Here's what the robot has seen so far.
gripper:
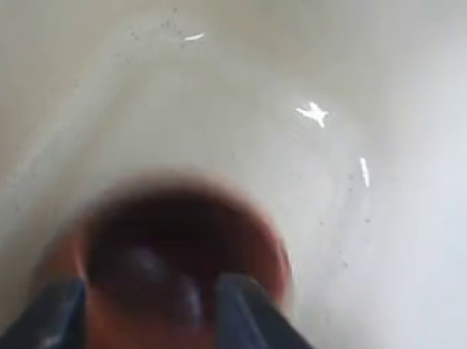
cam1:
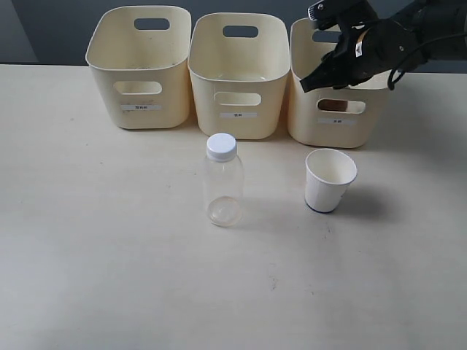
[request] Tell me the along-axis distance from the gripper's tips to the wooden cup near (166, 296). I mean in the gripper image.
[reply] 13.4 centimetres
